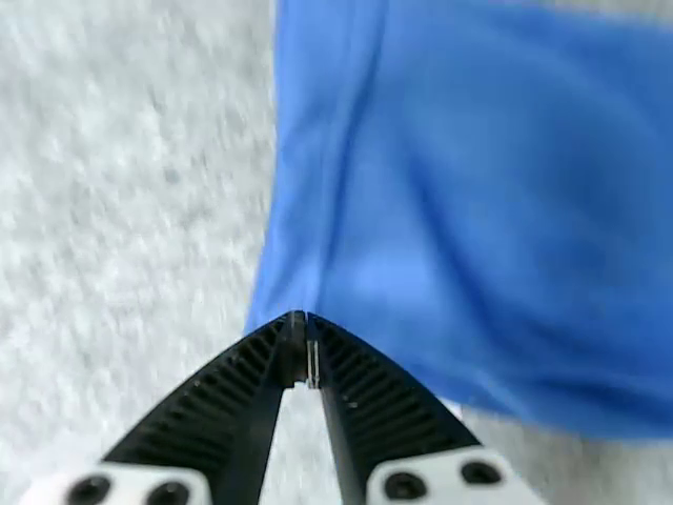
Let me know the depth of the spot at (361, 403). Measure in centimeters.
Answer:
9.4 cm
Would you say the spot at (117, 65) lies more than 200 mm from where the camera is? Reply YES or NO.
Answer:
NO
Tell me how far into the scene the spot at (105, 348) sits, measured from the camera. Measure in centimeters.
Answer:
16.9 cm
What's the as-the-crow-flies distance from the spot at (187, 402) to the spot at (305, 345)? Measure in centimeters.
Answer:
3.5 cm
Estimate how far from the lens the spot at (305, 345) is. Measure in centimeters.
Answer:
12.1 cm
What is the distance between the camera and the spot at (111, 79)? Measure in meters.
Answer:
0.128 m
